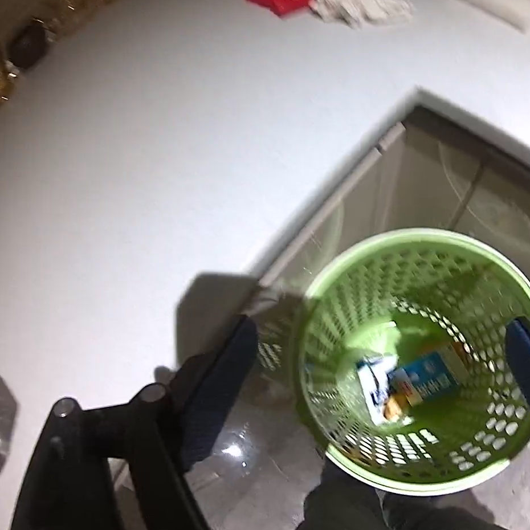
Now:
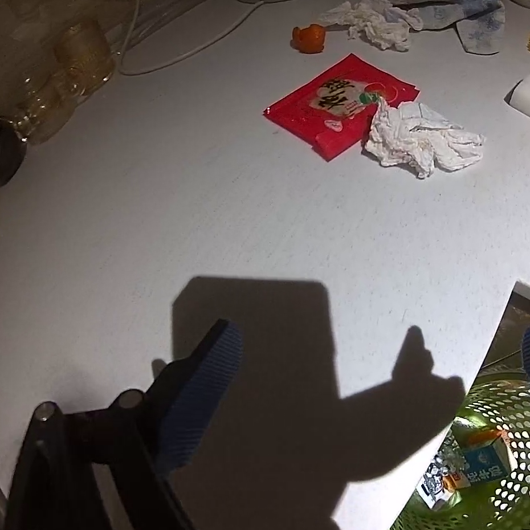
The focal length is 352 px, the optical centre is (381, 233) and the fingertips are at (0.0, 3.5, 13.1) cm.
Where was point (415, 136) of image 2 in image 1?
out of view
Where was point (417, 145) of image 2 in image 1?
[350, 2]
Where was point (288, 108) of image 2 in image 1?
out of view
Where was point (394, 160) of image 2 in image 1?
[331, 15]
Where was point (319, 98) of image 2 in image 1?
out of view
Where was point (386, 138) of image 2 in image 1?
out of view
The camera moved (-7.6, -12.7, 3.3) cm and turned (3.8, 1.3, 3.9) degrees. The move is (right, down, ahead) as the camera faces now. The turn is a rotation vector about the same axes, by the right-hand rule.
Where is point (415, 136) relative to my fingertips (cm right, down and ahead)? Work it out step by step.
In image 1: out of view, so can't triangulate
Depth ≈ 25.6 cm
Right of the camera = (x − centre x) × depth / focal length = (415 − 381) × 25.6 / 352 = 2.5 cm
Down from the camera = (y − centre y) × depth / focal length = (136 − 233) × 25.6 / 352 = -7.1 cm
From the fingertips = (right, down, depth) − fingertips = (2.5, -7.1, 25.6) − (0.0, 3.5, 13.1) = (2.5, -10.6, 12.5) cm
Between the fingers? no
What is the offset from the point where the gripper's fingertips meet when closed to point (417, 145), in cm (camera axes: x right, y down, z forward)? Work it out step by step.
In image 1: (350, 2)
Lens distortion: too large to triangulate
Depth ≈ 25.5 cm
Right of the camera ≈ 2.7 cm
Down from the camera ≈ -6.5 cm
From the fingertips = (right, down, depth) − fingertips = (2.7, -6.5, 25.5) − (0.0, 3.5, 13.1) = (2.7, -10.0, 12.4) cm
Between the fingers? no
